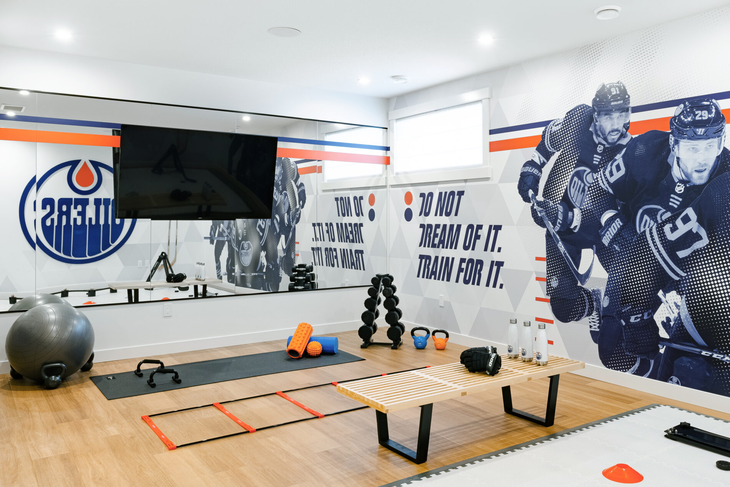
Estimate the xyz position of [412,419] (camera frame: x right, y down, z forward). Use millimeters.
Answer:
(328, 1205, 3604)

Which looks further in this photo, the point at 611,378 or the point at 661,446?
the point at 611,378

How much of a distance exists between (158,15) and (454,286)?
3882 mm

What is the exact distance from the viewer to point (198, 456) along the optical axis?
2.96 metres

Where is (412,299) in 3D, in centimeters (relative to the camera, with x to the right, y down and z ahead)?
(59, 69, 649)

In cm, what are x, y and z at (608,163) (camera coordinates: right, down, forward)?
(204, -67, 440)

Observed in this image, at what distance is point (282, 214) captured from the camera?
19.7 feet

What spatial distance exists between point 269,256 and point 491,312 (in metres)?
2.49

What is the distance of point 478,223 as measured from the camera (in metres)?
5.60

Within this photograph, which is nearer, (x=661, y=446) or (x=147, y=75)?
(x=661, y=446)

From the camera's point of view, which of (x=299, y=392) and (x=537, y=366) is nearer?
(x=537, y=366)

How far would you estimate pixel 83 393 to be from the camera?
161 inches

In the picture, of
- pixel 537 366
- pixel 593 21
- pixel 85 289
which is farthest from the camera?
pixel 85 289

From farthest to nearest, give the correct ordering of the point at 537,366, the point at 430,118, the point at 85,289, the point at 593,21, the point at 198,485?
the point at 430,118, the point at 85,289, the point at 593,21, the point at 537,366, the point at 198,485

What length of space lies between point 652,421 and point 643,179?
1.84m

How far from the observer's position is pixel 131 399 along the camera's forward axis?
3.96 meters

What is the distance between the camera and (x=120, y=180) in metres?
4.93

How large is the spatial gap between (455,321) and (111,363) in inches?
139

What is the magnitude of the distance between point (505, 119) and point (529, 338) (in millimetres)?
2664

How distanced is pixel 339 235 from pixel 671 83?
376 centimetres

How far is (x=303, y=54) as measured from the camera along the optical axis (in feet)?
16.0

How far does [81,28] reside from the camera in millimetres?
4188

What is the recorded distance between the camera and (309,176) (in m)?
6.19
